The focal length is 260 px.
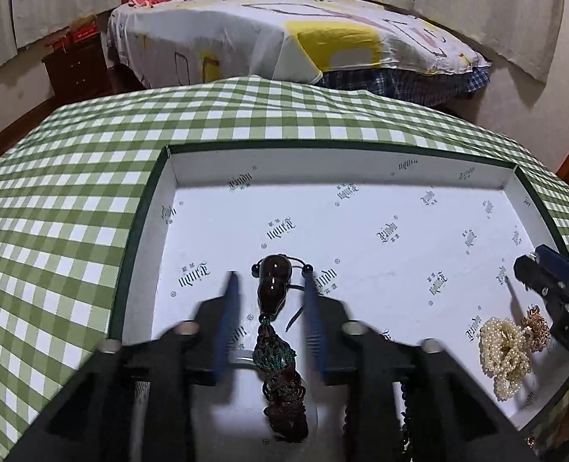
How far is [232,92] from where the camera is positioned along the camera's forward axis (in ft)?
0.885

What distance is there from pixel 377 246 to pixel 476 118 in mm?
1659

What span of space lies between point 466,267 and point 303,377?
0.135m

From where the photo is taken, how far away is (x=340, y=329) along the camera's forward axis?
0.085 metres

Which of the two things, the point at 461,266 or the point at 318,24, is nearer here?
the point at 461,266

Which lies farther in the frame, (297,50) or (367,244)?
(297,50)

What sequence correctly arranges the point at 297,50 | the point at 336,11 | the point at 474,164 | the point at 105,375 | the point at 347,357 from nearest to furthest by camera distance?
the point at 105,375 → the point at 347,357 → the point at 474,164 → the point at 297,50 → the point at 336,11

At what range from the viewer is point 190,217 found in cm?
15.9

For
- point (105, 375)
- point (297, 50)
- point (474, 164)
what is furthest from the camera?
point (297, 50)

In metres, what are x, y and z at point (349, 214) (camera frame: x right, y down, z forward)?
(0.044, -0.010, 0.169)

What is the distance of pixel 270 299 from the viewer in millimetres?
122

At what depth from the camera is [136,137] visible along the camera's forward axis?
208 millimetres

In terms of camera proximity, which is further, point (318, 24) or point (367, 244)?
point (318, 24)

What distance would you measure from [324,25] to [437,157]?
302 millimetres

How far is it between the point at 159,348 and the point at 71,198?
18.0cm

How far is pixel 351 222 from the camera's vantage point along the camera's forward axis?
16.6 cm

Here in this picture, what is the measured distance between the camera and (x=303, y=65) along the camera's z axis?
1.039 feet

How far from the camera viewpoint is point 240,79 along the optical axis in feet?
0.972

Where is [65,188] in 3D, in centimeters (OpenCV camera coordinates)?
(-19.7, -3.5, 16.8)

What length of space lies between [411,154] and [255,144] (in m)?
0.116

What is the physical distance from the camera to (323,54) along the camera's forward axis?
32.9cm

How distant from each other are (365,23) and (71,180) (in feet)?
1.895

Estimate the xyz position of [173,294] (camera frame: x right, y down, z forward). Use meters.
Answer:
(-0.060, 0.036, 0.129)
